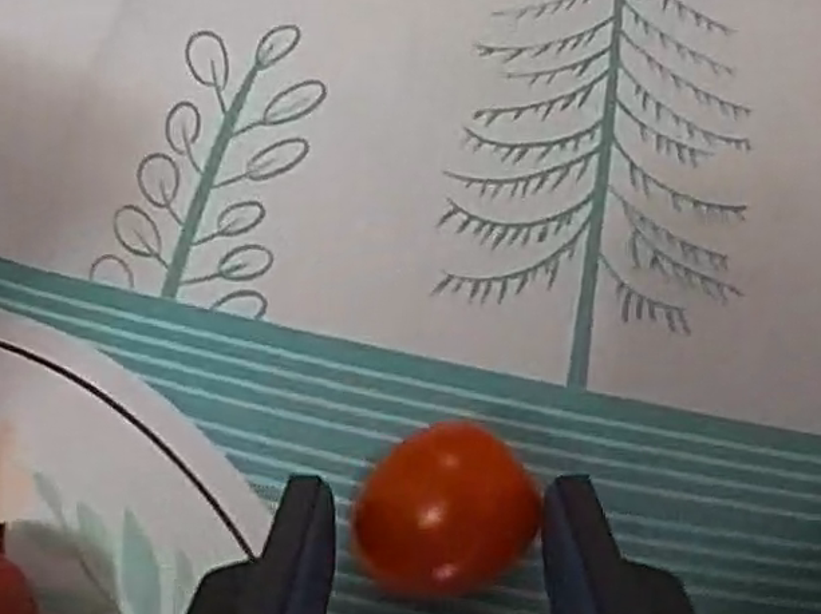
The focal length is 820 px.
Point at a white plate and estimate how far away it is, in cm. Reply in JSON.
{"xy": [111, 458], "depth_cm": 14.3}
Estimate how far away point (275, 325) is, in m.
0.153
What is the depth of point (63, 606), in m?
0.131
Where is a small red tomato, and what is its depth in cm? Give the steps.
Pixel: (443, 507)
Edges: (389, 452), (493, 583)
Apparent size = √((493 − 389)² + (583 − 452)²) = 167 px
Physical size ≈ 2.5 cm
Distance from the camera = focal length × physical size / apparent size = 820 × 2.5 / 167 = 12.3 cm
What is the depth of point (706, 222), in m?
0.161
